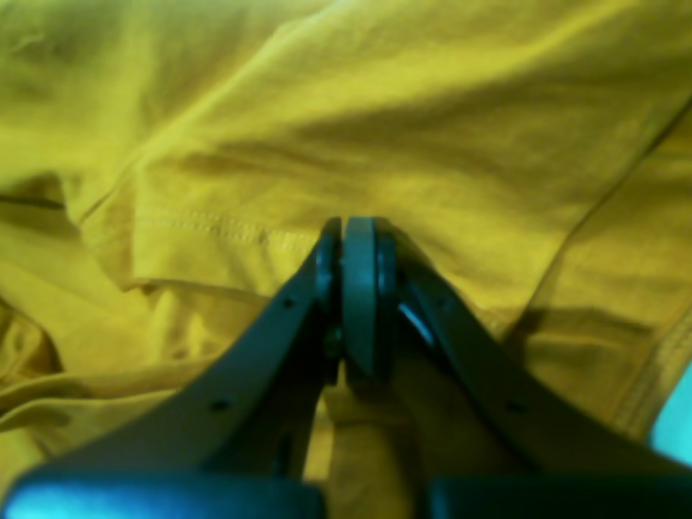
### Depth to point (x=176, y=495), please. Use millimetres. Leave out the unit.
38

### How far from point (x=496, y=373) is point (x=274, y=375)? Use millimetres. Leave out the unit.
37

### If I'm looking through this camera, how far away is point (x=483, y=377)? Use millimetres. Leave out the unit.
65

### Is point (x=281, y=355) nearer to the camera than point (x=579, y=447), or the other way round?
point (x=579, y=447)

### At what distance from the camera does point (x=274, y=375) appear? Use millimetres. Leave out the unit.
66

